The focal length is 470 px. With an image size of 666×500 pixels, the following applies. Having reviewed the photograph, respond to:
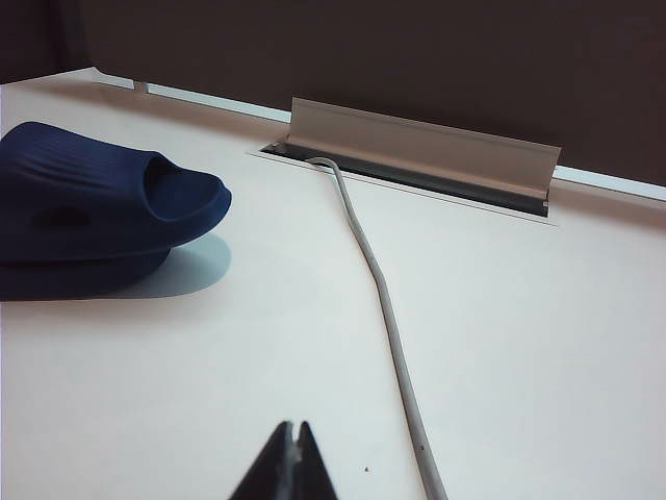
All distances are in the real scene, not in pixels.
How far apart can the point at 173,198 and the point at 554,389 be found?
0.30 meters

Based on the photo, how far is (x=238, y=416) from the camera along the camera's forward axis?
10.67 inches

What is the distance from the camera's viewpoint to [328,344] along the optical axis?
0.33 metres

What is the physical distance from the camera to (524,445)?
0.881 ft

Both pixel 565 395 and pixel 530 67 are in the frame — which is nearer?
pixel 565 395

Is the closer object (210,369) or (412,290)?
(210,369)

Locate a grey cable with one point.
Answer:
(387, 305)

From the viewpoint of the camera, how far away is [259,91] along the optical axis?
0.74m

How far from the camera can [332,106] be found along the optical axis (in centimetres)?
67.0

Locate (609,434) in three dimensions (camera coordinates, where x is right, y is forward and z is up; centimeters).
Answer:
(15.8, 27.8, -10.9)

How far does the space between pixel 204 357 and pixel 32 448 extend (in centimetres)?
10.1

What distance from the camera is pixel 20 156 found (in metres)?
0.30

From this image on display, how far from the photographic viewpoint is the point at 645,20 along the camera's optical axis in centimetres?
51.4

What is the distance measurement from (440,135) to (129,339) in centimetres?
46.4

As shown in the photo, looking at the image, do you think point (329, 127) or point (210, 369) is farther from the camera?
point (329, 127)

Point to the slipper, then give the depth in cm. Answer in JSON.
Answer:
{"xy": [98, 203], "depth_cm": 31.0}

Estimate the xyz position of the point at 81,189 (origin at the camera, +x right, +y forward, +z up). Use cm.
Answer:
(-16.6, 30.7, 3.8)

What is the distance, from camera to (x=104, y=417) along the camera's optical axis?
0.26 meters

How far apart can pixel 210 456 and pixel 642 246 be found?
47.0 cm
